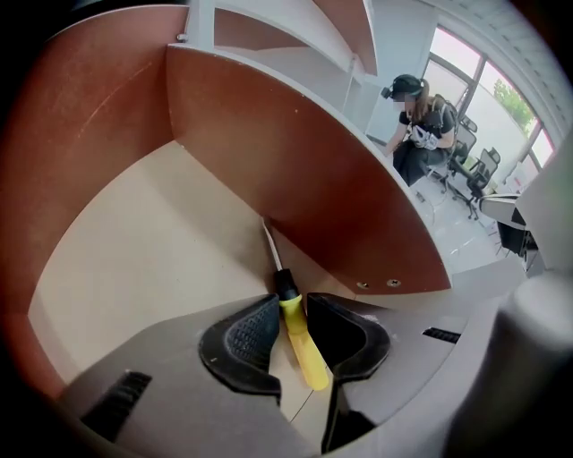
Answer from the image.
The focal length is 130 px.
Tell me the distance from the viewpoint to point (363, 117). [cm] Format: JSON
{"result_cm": 93.8}
